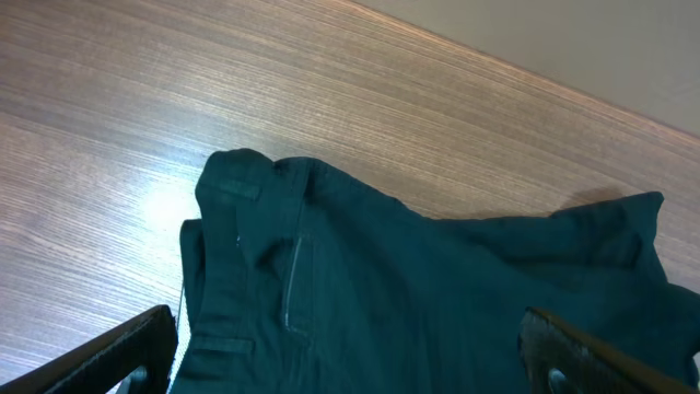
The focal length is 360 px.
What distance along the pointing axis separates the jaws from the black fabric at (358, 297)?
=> Estimated 182 millimetres.
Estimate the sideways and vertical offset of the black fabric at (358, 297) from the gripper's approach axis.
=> It's 7 millimetres to the right and 154 millimetres down.
